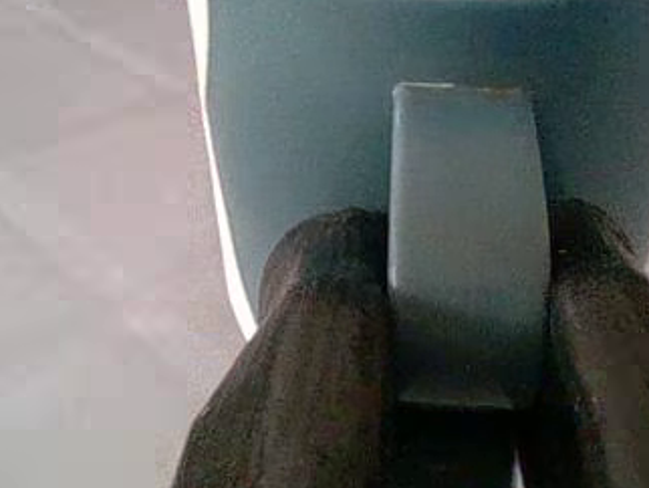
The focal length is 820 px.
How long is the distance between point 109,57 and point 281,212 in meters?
0.329

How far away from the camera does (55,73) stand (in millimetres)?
382

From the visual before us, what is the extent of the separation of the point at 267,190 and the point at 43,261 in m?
0.165

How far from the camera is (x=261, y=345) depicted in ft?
0.225

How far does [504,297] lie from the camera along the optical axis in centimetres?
7.1

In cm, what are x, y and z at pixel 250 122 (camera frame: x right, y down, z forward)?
(-0.9, -1.5, 10.2)

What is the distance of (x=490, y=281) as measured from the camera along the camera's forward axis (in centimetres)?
7.1

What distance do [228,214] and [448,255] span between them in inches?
2.20

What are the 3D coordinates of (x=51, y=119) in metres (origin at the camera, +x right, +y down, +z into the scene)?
(-0.111, -0.051, 0.338)

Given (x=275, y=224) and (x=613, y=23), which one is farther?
(x=275, y=224)

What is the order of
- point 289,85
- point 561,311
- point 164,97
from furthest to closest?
point 164,97 → point 289,85 → point 561,311

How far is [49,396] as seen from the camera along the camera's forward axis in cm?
20.5

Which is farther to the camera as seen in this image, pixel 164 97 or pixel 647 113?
pixel 164 97

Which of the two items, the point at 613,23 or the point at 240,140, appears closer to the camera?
the point at 613,23

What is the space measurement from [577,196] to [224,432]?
5.4cm

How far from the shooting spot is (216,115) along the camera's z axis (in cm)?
11.1

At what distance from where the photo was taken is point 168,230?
0.893ft

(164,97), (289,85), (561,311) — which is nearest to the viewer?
(561,311)

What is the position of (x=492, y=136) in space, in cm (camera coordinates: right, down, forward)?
(1.7, -1.1, 7.9)

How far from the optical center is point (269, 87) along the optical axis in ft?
0.313

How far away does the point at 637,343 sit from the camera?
0.211ft

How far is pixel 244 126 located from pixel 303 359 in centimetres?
4.6
